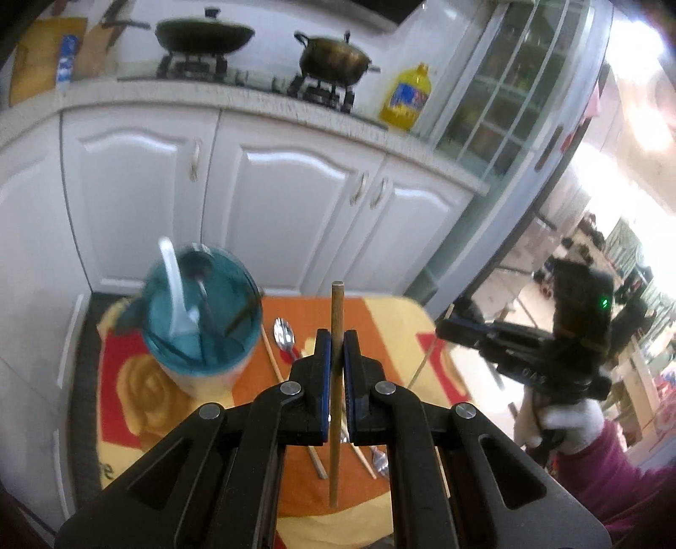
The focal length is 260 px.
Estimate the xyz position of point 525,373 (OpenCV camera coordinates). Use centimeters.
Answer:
(13.4, 6.8, 13.7)

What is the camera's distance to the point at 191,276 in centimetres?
23.8

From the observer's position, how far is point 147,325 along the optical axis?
0.18 meters

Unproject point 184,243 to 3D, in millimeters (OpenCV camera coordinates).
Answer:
(-437, -99, 670)

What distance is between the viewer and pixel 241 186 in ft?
1.99

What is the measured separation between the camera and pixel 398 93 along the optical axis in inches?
35.53

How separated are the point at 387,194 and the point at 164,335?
27.89 inches

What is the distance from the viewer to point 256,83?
20.12 inches

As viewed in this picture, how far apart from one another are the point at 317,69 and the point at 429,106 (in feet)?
2.28

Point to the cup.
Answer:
[201, 325]

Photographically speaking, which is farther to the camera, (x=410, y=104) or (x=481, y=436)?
(x=410, y=104)

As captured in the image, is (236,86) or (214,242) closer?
(236,86)

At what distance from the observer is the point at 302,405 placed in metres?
0.08

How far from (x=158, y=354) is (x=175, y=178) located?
0.53 metres

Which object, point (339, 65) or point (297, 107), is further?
point (339, 65)

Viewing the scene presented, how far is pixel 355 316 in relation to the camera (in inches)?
17.96

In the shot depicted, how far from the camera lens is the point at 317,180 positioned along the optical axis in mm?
661

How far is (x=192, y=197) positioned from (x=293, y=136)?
300mm
